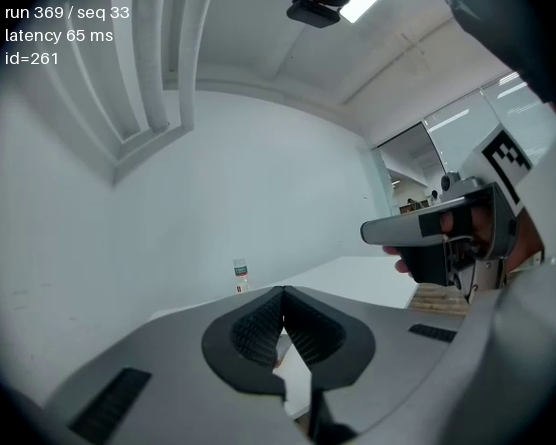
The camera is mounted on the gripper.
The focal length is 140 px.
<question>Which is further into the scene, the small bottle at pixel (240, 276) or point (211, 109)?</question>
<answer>Point (211, 109).</answer>
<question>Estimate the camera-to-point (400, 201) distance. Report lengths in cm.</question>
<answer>412.0 centimetres.</answer>
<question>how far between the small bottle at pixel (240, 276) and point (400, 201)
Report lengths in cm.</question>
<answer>591.5 centimetres.</answer>
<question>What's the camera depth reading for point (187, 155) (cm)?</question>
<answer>76.5 centimetres.</answer>
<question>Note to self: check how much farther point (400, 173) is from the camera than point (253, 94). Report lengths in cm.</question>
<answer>148.8 centimetres.</answer>
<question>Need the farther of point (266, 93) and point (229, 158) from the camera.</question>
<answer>Point (266, 93).</answer>
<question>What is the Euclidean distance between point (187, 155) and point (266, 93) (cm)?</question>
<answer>125.2 centimetres.</answer>
